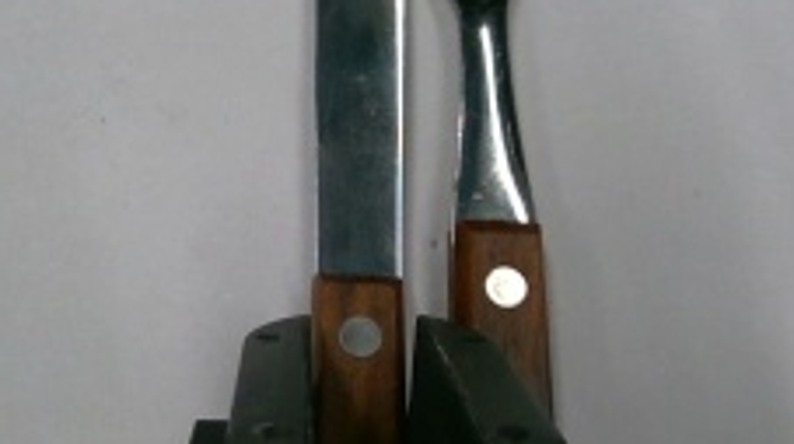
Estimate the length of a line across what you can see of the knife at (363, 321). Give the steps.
True size ~ 1.1 cm
Edge pixels: (313, 321), (403, 321)
Size in pixels = 403 - 313 = 90 px
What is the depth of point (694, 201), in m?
0.120
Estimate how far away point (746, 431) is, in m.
0.112
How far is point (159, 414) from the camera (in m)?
0.111
